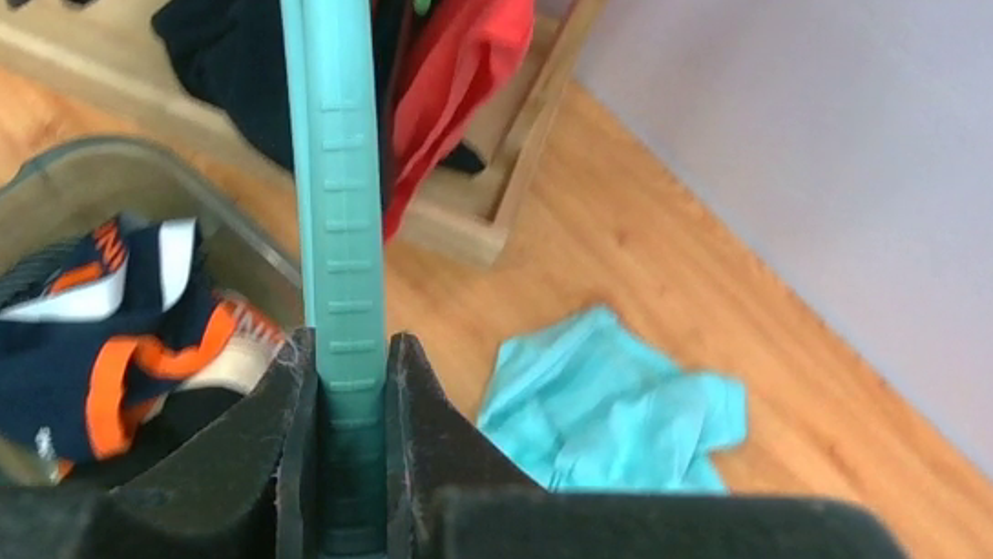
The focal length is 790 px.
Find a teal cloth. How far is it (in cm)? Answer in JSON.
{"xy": [608, 421], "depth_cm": 58.4}
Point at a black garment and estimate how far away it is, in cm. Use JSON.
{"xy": [221, 22], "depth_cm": 66.8}
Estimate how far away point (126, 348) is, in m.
0.489
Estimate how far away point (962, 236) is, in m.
0.545
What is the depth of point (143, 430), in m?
0.505
